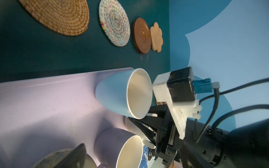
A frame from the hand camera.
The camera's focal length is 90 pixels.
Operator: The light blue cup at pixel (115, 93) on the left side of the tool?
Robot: yep
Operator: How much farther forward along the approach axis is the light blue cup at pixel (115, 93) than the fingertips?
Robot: 82 mm
